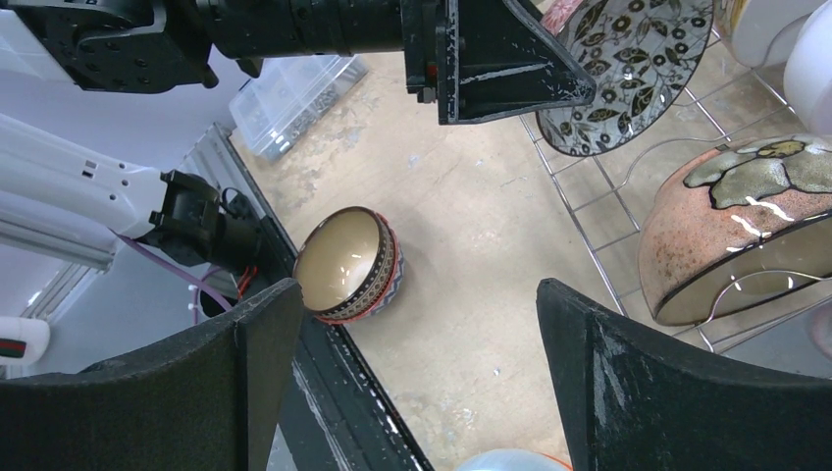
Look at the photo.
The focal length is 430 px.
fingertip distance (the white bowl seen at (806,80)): 10 in
